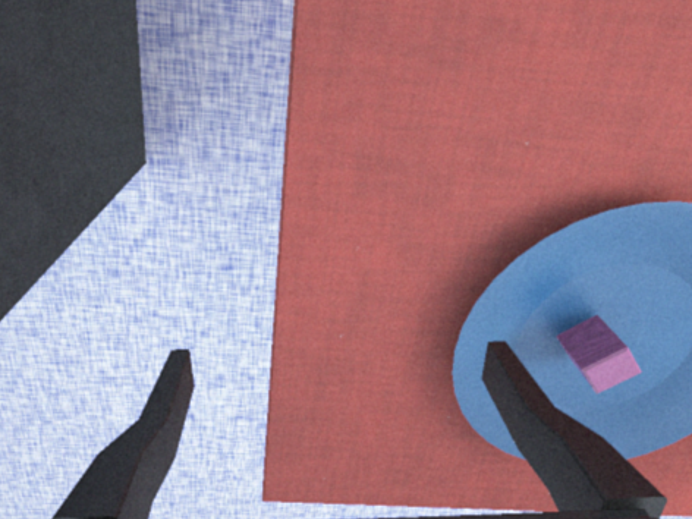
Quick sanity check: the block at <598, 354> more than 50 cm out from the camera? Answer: no
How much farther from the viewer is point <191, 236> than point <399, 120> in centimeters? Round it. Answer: Point <191, 236> is farther by 87 cm.
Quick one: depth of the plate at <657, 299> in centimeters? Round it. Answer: Estimated at 30 cm.
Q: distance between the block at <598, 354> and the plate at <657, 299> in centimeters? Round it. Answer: roughly 6 cm
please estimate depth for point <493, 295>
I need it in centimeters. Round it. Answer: The camera is 28 cm from point <493, 295>.
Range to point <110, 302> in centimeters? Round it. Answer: Depth: 118 cm.
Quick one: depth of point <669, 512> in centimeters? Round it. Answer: Approximately 41 cm.
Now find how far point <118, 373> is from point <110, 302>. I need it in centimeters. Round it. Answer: 23 cm or so.
